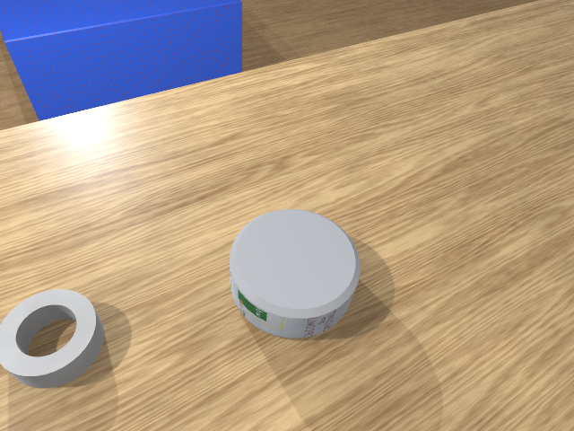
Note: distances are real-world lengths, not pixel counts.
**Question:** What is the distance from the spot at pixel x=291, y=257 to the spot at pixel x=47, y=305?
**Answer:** approximately 5.9 inches

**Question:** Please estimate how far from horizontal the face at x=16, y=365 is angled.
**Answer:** approximately 0°

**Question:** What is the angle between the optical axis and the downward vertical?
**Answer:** approximately 41°

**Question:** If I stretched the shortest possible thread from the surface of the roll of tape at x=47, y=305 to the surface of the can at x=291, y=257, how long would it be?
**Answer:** approximately 3.2 inches

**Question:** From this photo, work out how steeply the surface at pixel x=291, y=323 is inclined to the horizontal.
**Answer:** approximately 90°

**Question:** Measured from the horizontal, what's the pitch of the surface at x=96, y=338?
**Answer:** approximately 89°

